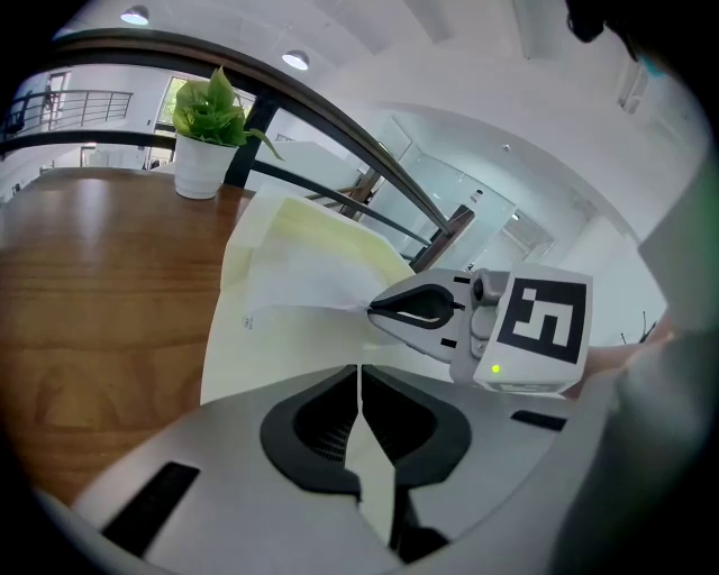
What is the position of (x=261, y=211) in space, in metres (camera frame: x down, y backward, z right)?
(-0.088, -0.176, -0.117)

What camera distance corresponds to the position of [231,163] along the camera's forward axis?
304 mm

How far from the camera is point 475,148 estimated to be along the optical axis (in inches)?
87.98

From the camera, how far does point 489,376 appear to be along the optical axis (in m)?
0.08

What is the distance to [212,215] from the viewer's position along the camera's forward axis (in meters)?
0.20

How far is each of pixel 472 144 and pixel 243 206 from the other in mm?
3881

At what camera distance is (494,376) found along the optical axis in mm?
81

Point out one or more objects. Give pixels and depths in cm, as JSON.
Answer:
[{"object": "sheet", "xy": [303, 280], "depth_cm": 21.8}]

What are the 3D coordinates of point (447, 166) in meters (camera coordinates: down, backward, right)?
(-2.610, -3.012, 1.924)

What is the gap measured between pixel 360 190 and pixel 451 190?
219.4 centimetres

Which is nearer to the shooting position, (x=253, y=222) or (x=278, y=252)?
(x=253, y=222)

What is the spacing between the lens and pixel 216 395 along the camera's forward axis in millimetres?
82

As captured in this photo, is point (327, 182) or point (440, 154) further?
point (440, 154)

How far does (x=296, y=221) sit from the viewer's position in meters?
0.31

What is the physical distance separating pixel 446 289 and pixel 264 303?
0.603 feet

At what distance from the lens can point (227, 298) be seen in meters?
0.14

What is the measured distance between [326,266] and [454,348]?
21.3 centimetres
